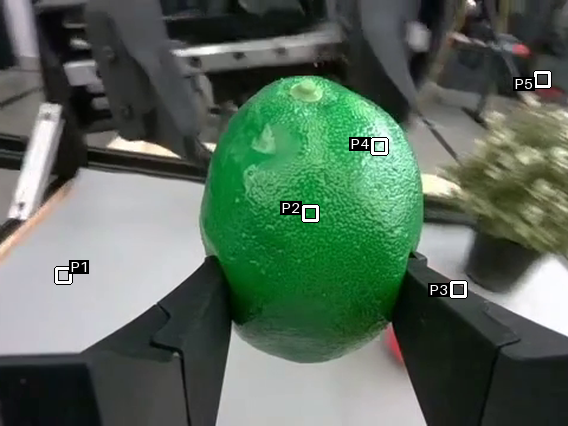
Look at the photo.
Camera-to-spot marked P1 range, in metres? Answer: 0.384
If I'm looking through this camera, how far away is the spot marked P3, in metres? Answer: 0.083
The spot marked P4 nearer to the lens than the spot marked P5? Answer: yes
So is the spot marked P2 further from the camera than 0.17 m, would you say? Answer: no
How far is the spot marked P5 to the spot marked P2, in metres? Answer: 4.945
